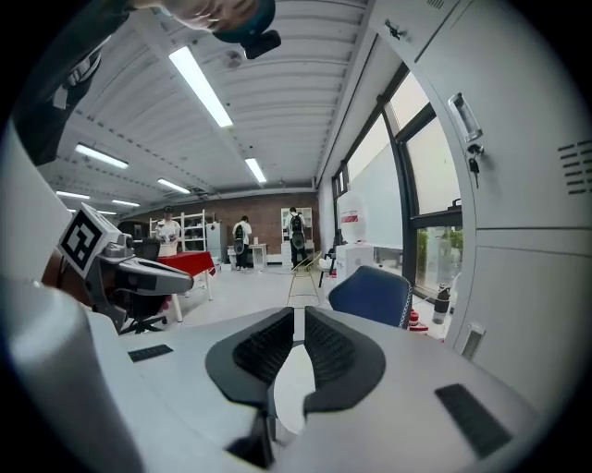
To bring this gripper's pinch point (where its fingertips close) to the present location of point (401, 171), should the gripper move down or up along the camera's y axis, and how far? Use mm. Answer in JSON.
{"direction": "up", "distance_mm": 719}

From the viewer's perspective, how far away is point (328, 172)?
3.62m

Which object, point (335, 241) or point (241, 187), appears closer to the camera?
point (335, 241)

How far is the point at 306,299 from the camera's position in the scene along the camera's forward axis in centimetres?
211.3

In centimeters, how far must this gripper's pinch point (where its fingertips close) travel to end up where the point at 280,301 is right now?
221.3

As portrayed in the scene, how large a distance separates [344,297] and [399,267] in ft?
4.26

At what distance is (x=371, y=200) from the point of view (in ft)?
6.52

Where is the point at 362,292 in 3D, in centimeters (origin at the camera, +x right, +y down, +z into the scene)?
(26.1, 22.5, 53.5)

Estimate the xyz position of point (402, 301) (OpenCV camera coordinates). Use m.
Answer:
(0.307, 0.188, 0.339)

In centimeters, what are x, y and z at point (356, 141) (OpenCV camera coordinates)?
(105.2, -179.9, 217.4)

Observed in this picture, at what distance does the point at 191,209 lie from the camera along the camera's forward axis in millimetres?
4723

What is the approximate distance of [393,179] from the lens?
1.39m

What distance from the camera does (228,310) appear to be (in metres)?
1.71

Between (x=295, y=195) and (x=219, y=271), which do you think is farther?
(x=295, y=195)

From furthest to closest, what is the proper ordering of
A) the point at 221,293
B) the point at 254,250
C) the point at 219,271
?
the point at 254,250 > the point at 219,271 > the point at 221,293

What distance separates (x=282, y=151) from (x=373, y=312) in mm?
3530

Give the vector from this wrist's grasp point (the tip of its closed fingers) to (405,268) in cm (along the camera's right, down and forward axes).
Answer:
(105.1, 24.0, 106.3)

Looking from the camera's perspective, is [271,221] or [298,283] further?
[271,221]

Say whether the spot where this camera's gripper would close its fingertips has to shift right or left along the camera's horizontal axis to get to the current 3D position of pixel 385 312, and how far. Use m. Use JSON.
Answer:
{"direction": "right", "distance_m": 0.284}

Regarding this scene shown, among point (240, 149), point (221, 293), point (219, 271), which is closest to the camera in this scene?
point (221, 293)

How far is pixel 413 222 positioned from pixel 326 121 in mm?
2272

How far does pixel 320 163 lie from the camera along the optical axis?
11.538ft

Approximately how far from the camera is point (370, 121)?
1.59m

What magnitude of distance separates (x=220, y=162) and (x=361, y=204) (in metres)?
3.58

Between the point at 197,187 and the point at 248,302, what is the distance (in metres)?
4.44

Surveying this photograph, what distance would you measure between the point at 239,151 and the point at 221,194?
8.488 feet

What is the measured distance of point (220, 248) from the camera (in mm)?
4263
